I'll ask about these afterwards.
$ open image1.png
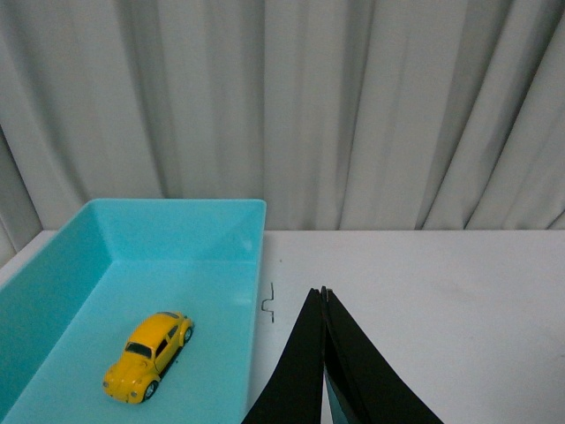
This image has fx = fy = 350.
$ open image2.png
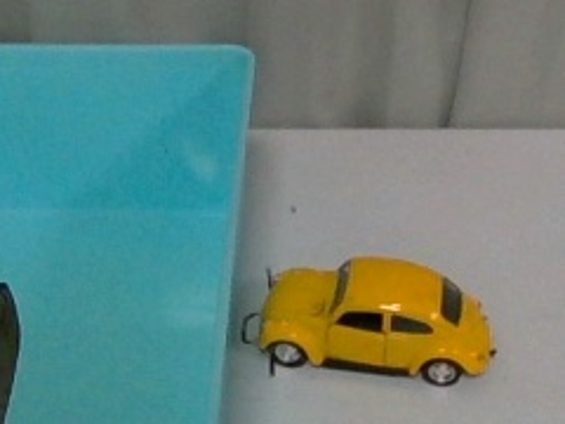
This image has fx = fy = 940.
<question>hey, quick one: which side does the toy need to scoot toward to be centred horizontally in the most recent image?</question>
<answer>Left</answer>
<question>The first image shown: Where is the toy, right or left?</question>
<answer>Left</answer>
